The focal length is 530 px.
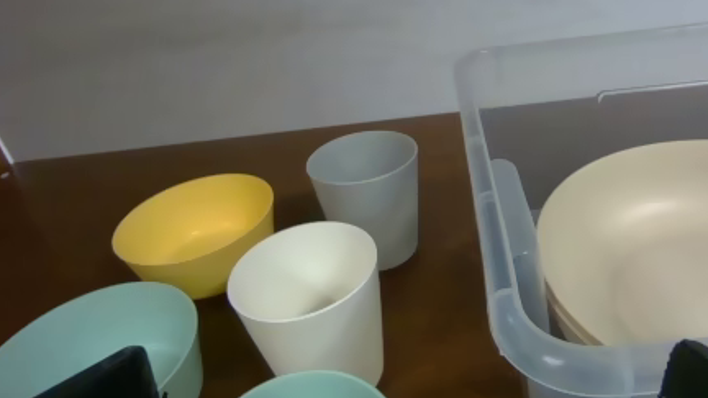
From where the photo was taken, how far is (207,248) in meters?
0.457

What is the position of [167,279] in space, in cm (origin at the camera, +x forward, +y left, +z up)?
(38.0, 12.5, -5.4)

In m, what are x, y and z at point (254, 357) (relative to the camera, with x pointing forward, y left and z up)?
(0.344, 0.060, -0.099)

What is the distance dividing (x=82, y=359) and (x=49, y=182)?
0.360 meters

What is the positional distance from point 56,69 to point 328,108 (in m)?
0.315

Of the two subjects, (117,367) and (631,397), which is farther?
(631,397)

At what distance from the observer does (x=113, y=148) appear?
0.692 metres

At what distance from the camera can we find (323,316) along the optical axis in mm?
244

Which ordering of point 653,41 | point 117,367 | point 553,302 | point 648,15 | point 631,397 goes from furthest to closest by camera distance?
point 648,15 > point 653,41 > point 553,302 > point 631,397 > point 117,367

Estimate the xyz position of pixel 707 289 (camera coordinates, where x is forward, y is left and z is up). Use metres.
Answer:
(0.273, -0.195, -0.050)

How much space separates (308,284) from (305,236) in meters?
0.031

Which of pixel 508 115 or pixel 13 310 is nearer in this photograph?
pixel 508 115

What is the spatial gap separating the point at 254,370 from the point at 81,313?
4.55 inches

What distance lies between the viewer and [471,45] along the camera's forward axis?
57.0cm

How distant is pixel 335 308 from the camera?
0.244 meters

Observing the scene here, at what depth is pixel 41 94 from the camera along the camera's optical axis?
666 mm

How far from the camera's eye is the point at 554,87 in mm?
333

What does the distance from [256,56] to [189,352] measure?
0.402 m

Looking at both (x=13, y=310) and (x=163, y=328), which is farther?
(x=13, y=310)

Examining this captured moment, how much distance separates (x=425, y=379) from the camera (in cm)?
30.0

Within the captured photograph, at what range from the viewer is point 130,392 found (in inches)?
3.64

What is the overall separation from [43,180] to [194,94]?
19.9 cm

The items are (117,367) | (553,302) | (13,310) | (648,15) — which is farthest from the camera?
(648,15)
